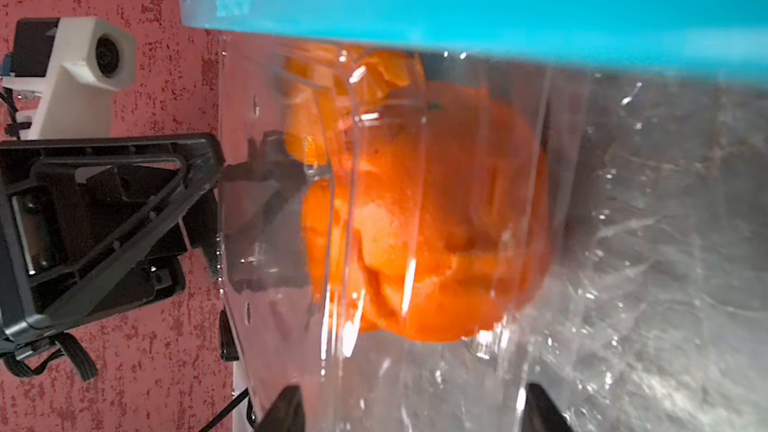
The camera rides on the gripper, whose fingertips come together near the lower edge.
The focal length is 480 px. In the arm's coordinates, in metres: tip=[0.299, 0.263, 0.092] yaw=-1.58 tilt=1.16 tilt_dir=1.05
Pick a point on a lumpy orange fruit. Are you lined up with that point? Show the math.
Lumpy orange fruit: at (437, 257)
Going straight down, the gripper lands at: (675, 344)
Error right in the picture ≈ -0.041 m
Error up in the picture ≈ 0.019 m
Picture right, in the arm's axes = (cos(yaw), sin(yaw)) = (cos(-1.58), sin(-1.58)) = (-0.009, -1.000)
Picture up, in the arm's axes = (-sin(yaw), cos(yaw)) = (1.000, -0.009)
Move = error right × picture right + error up × picture up = -0.041 × (-0.009, -1.000) + 0.019 × (1.000, -0.009) = (0.019, 0.041) m
Target = tip + move = (0.299, 0.263) + (0.019, 0.041) = (0.318, 0.304) m
Length of the move = √(0.019² + 0.041²) = 0.045 m
Lined up (within 0.02 m)? 0.045 ≥ 0.02, so no
